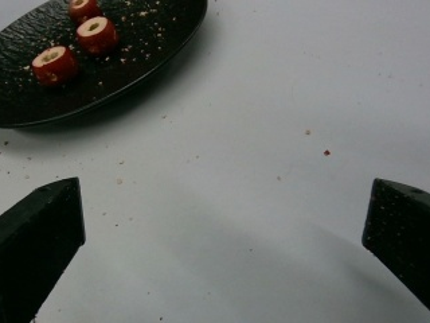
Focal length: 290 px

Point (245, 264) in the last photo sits 119 mm from the camera.
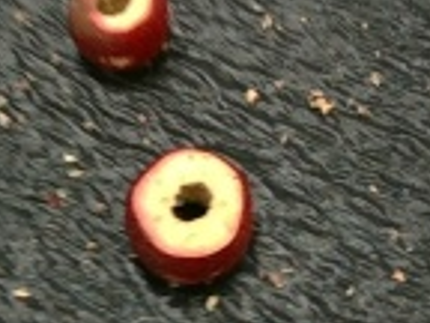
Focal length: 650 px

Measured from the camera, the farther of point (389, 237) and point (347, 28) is point (347, 28).
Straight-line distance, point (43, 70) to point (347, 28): 88 mm.
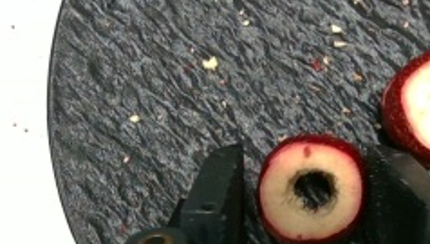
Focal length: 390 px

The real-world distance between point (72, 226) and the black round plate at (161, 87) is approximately 49 mm.
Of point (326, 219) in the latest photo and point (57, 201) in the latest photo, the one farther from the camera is point (57, 201) in the latest photo.
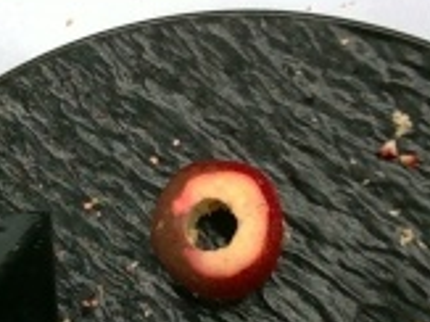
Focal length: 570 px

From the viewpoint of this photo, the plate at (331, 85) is 136 mm away.
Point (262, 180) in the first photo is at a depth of 141 mm.
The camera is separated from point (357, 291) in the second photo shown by 154 mm.
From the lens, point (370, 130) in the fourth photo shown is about 134 mm away.
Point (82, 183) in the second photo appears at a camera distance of 172 mm.
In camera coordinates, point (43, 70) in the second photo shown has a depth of 188 mm.
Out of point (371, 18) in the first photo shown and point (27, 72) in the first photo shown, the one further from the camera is point (27, 72) in the first photo shown.
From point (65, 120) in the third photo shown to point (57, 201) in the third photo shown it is 38 mm.
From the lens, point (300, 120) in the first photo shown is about 159 mm away.
